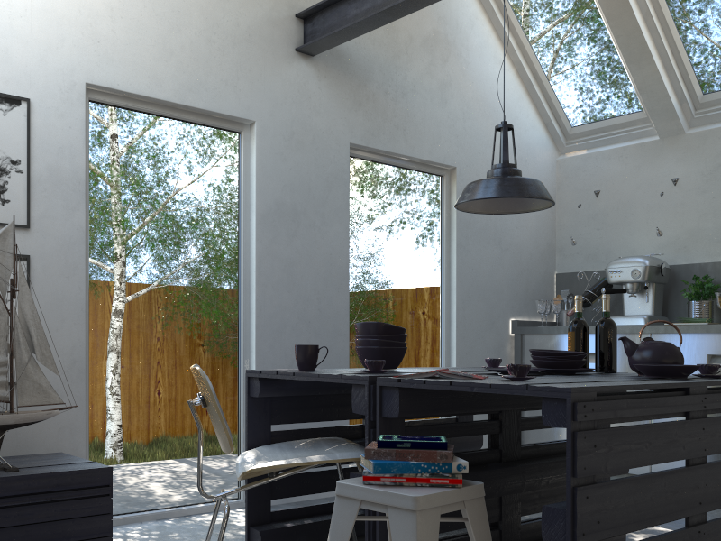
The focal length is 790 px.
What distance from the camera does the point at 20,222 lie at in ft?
11.3

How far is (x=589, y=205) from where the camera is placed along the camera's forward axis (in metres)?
6.11

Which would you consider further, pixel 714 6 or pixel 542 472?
pixel 714 6

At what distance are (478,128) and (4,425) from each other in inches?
154

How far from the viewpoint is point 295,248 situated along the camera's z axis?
4526mm

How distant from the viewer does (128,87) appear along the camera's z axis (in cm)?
389

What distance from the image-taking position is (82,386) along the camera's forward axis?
11.8 feet

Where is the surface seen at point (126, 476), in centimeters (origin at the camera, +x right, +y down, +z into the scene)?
(-118, 103, 380)

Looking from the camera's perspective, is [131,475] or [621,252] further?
[621,252]

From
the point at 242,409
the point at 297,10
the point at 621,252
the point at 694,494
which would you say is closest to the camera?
the point at 694,494

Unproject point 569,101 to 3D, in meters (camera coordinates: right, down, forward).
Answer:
(1.55, -1.24, 6.14)

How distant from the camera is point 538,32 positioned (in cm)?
588

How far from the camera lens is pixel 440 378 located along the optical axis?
9.04 ft

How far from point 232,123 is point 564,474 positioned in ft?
8.19

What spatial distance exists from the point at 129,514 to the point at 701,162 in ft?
14.1

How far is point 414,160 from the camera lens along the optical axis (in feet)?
17.5

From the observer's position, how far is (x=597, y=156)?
609 centimetres

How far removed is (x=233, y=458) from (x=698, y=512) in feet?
7.99

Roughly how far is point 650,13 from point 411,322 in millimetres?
2443

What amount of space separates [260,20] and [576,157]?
2.85 metres

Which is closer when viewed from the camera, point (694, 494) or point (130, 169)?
point (694, 494)

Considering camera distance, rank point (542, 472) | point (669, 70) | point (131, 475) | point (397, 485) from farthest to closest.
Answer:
point (669, 70) > point (131, 475) > point (542, 472) > point (397, 485)

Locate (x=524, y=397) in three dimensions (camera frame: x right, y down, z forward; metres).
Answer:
(0.64, 0.51, 3.16)
